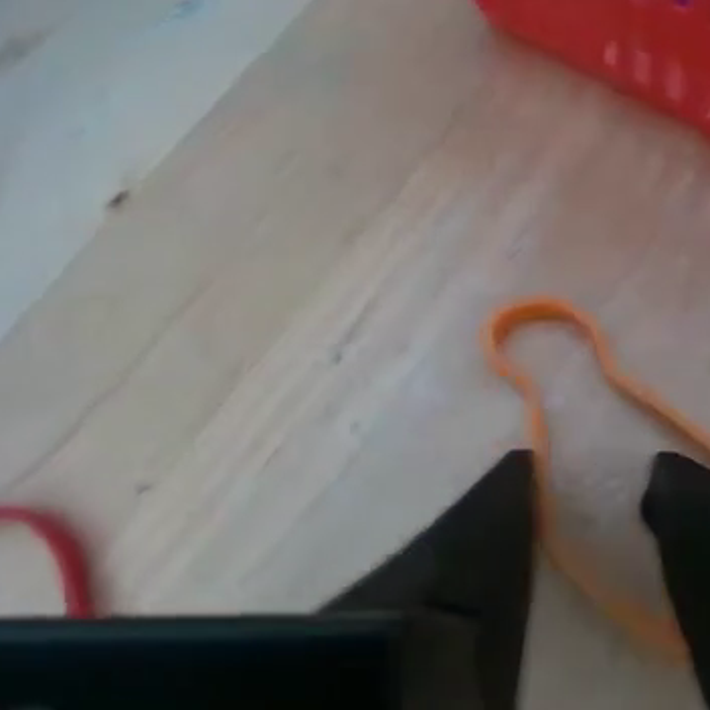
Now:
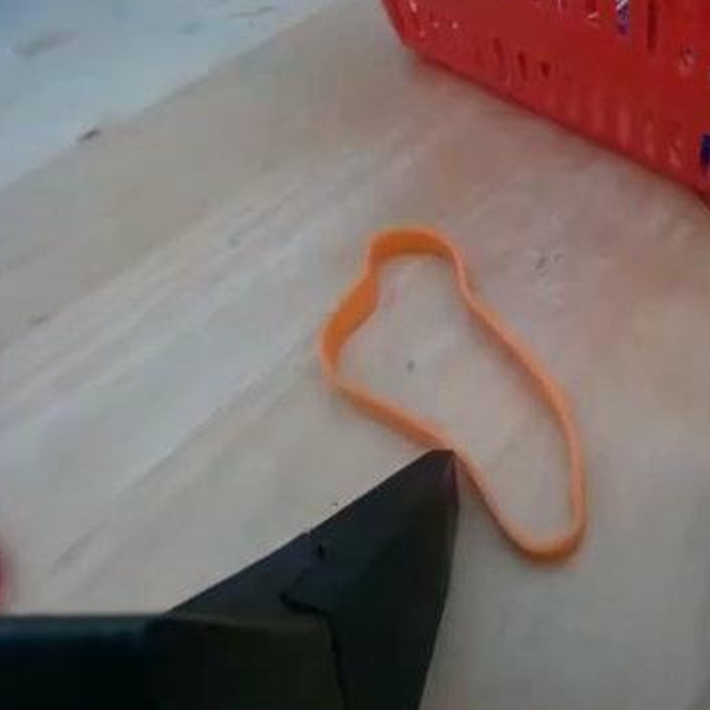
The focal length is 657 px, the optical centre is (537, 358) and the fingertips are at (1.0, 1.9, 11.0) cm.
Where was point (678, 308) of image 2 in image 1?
out of view
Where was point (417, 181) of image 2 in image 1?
[544, 237]
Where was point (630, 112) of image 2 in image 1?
out of view
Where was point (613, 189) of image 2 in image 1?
out of view
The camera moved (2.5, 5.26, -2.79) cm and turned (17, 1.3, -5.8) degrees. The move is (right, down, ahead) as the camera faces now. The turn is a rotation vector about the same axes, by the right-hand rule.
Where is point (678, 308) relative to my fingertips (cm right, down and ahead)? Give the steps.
In image 1: out of view, so can't triangulate
Depth ≈ 12.3 cm
Right of the camera = (x - centre x) × depth / focal length = (678 - 537) × 12.3 / 657 = 2.6 cm
Down from the camera = (y - centre y) × depth / focal length = (308 - 358) × 12.3 / 657 = -0.9 cm
Offset = (right, down, depth) - fingertips = (2.6, -0.9, 12.3) - (1.0, 1.9, 11.0) = (1.6, -2.8, 1.3) cm
Between the fingers? no
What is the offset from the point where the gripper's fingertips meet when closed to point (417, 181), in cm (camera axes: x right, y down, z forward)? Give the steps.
In image 1: (544, 237)
Lens distortion: small
Corrected for the turn = (544, 237) rotated by (-17, -1.3, 5.8) degrees = (531, 434)
Parallax in y = 434 - 181 = 253 px
Pixels from centre = 434 - 358 = 76 px
Depth = (focal length × move down - pixels from centre × move ahead) / parallax = (657 × 5.26 - 76 × (-2.79)) / 253 = (3455.82 - (-212.04)) / 253 = 3667.86 / 253 = 14.5 cm
Right of the camera = (x - centre x) × depth / focal length = (417 - 537) × 14.5 / 657 = -2.6 cm
Down from the camera = (y - centre y) × depth / focal length = (181 - 358) × 14.5 / 657 = -3.9 cm
Offset = (right, down, depth) - fingertips = (-2.6, -3.9, 14.5) - (1.0, 1.9, 11.0) = (-3.6, -5.8, 3.5) cm
Between the fingers? no
